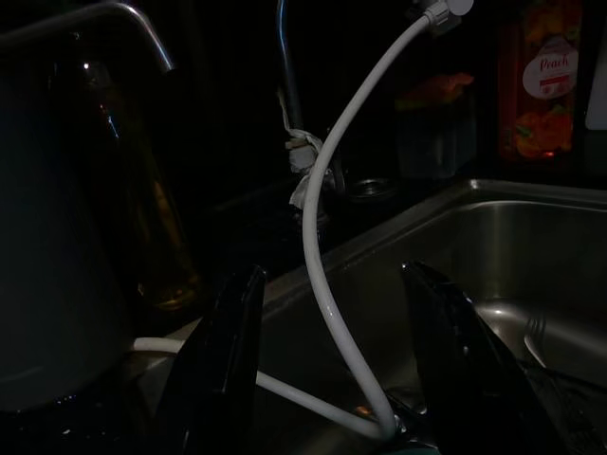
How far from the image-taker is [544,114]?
550mm

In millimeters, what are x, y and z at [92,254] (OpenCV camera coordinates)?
(-164, 24, 297)

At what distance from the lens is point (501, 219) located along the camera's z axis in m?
0.547

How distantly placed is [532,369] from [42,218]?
569 mm

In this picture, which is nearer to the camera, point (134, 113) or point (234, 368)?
point (234, 368)

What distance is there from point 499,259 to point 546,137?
191 millimetres

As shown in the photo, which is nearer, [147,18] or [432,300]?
[432,300]

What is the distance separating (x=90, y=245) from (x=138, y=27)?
6.82 inches

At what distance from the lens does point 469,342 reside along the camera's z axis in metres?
0.073

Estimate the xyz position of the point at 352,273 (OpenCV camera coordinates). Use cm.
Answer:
(5.7, 5.9, 46.0)

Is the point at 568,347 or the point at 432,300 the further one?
the point at 568,347

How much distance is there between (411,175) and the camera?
1.990ft

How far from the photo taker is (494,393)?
2.49 inches

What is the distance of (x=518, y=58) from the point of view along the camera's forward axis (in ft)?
1.724

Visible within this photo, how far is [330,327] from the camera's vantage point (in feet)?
0.831

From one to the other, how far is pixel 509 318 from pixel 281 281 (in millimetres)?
371

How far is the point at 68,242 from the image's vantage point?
0.274 m

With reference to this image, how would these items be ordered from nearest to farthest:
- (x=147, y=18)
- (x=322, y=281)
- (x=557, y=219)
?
1. (x=147, y=18)
2. (x=322, y=281)
3. (x=557, y=219)

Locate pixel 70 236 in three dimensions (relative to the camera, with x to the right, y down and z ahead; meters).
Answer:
(-0.168, 0.009, 0.276)

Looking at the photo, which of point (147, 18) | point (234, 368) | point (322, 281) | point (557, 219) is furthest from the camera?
point (557, 219)

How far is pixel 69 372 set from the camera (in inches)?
11.20

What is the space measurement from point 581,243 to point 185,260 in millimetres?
487

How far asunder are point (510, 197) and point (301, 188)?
1.042ft
